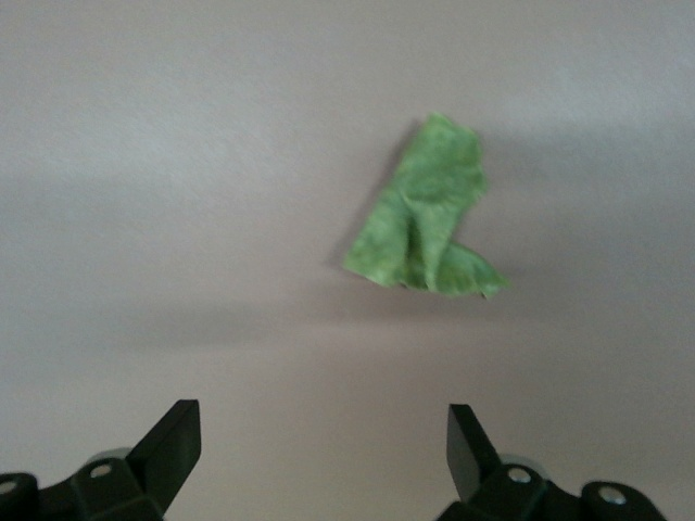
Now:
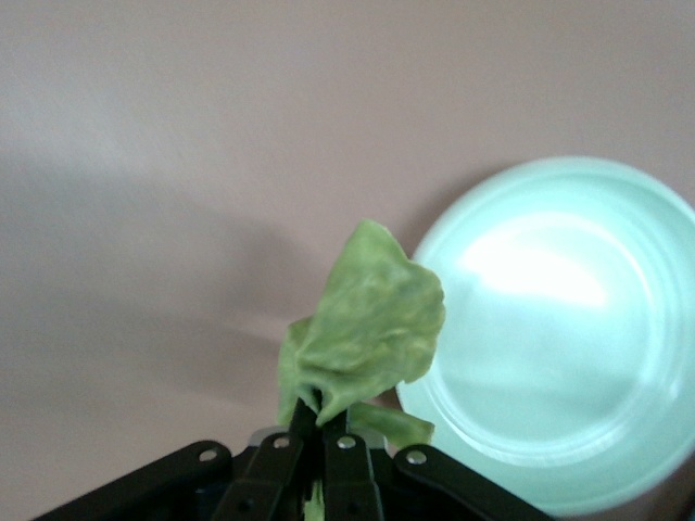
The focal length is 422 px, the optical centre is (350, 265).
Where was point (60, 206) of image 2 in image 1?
[522, 221]
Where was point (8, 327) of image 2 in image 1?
[500, 325]
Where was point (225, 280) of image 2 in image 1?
[666, 237]
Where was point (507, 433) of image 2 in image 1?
out of view
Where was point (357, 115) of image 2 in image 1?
out of view
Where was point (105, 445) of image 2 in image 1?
[588, 389]
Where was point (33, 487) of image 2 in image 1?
[540, 430]
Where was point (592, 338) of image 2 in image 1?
out of view
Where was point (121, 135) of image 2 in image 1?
[560, 146]
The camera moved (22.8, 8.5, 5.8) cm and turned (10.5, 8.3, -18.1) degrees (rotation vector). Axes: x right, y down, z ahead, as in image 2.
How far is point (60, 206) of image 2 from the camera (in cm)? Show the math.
Same point in image 1: (522, 221)
Lens distortion: small
Without the rotation = (522, 221) rotated by (-10.5, -8.3, 18.1) degrees = (449, 342)
Parallax in x = 449 - 60 = 389 px
Pixels from centre = 449 - 350 = 99 px
Depth = (focal length · move right - pixels from centre · move ahead) / parallax = (422 · 22.8 - 99 · 5.8) / 389 = (9621.6 - 574.2) / 389 = 9047.4 / 389 = 23.3 cm
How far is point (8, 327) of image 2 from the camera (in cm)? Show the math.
Same point in image 1: (500, 325)
Lens distortion: small
Without the rotation = (500, 325) rotated by (-10.5, -8.3, 18.1) degrees = (403, 438)
Parallax in x = 403 - 8 = 395 px
Pixels from centre = 403 - 350 = 53 px
Depth = (focal length · move right - pixels from centre · move ahead) / parallax = (422 · 22.8 - 53 · 5.8) / 395 = (9621.6 - 307.4) / 395 = 9314.2 / 395 = 23.6 cm
